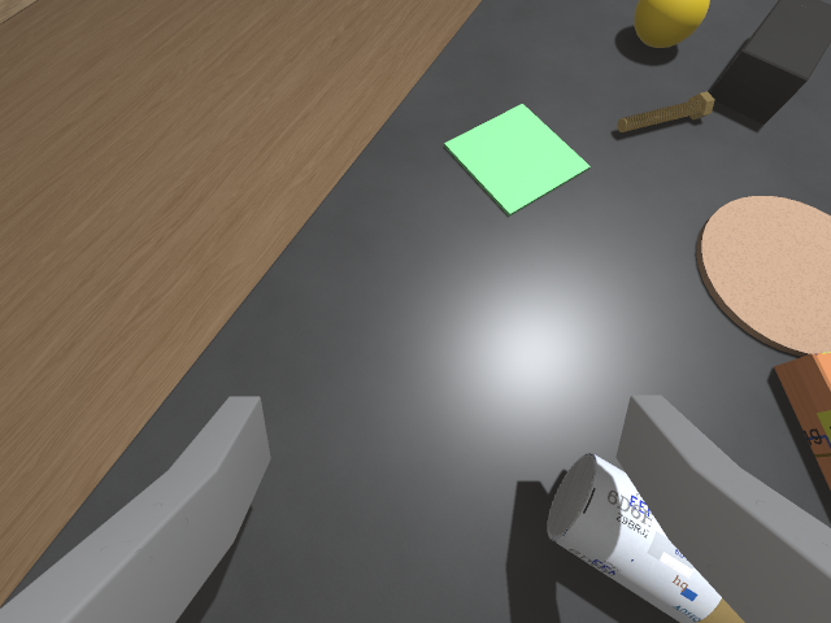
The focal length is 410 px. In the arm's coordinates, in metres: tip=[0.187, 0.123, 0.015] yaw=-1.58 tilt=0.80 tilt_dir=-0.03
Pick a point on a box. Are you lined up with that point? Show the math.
Box: pixel (777, 59)
Spot straight below the gripper: (433, 446)
Error right in the picture ≈ 0.187 m
Error up in the picture ≈ 0.197 m
Picture right, in the arm's axes = (cos(yaw), sin(yaw)) = (cos(-1.58), sin(-1.58)) = (-0.009, -1.000)
Picture up, in the arm's axes = (-sin(yaw), cos(yaw)) = (1.000, -0.009)
Move = error right · picture right + error up · picture up = 0.187 · (-0.009, -1.000) + 0.197 · (1.000, -0.009) = (0.195, -0.189) m
New position = tip + move = (0.187, 0.123) + (0.195, -0.189) = (0.382, -0.066) m
Distance to move = √(0.195² + (-0.189)²) = 0.272 m
Lined up (within 0.02 m)? 0.272 ≥ 0.02, so no
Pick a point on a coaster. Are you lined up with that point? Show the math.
Coaster: pixel (771, 270)
Spot straight below the gripper: (433, 446)
Error right in the picture ≈ 0.164 m
Error up in the picture ≈ 0.082 m
Picture right, in the arm's axes = (cos(yaw), sin(yaw)) = (cos(-1.58), sin(-1.58)) = (-0.009, -1.000)
Picture up, in the arm's axes = (-sin(yaw), cos(yaw)) = (1.000, -0.009)
Move = error right · picture right + error up · picture up = 0.164 · (-0.009, -1.000) + 0.082 · (1.000, -0.009) = (0.081, -0.165) m
New position = tip + move = (0.187, 0.123) + (0.081, -0.165) = (0.268, -0.042) m
Distance to move = √(0.081² + (-0.165)²) = 0.184 m
Lined up (within 0.02 m)? 0.184 ≥ 0.02, so no
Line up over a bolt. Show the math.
Bolt: pixel (690, 109)
Spot straight below the gripper: (433, 446)
Error right in the picture ≈ 0.149 m
Error up in the picture ≈ 0.183 m
Picture right, in the arm's axes = (cos(yaw), sin(yaw)) = (cos(-1.58), sin(-1.58)) = (-0.009, -1.000)
Picture up, in the arm's axes = (-sin(yaw), cos(yaw)) = (1.000, -0.009)
Move = error right · picture right + error up · picture up = 0.149 · (-0.009, -1.000) + 0.183 · (1.000, -0.009) = (0.182, -0.151) m
New position = tip + move = (0.187, 0.123) + (0.182, -0.151) = (0.369, -0.028) m
Distance to move = √(0.182² + (-0.151)²) = 0.236 m
Already lined up (within 0.02 m)? 0.236 ≥ 0.02, so no
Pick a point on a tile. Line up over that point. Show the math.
Tile: pixel (516, 158)
Spot straight below the gripper: (433, 446)
Error right in the picture ≈ 0.048 m
Error up in the picture ≈ 0.150 m
Picture right, in the arm's axes = (cos(yaw), sin(yaw)) = (cos(-1.58), sin(-1.58)) = (-0.009, -1.000)
Picture up, in the arm's axes = (-sin(yaw), cos(yaw)) = (1.000, -0.009)
Move = error right · picture right + error up · picture up = 0.048 · (-0.009, -1.000) + 0.150 · (1.000, -0.009) = (0.150, -0.049) m
New position = tip + move = (0.187, 0.123) + (0.150, -0.049) = (0.337, 0.074) m
Distance to move = √(0.150² + (-0.049)²) = 0.158 m
Already lined up (within 0.02 m)? 0.158 ≥ 0.02, so no
